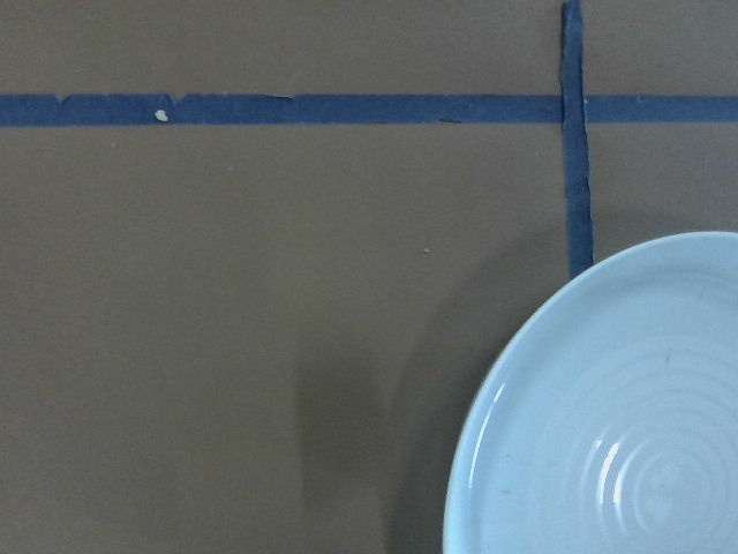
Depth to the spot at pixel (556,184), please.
approx. 19 cm
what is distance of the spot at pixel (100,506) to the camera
approx. 16 cm
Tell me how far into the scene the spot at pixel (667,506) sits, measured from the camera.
approx. 19 cm
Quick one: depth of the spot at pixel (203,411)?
approx. 17 cm
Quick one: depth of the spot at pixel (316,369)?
approx. 17 cm
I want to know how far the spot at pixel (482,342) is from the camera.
approx. 18 cm
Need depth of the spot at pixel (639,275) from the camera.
approx. 18 cm
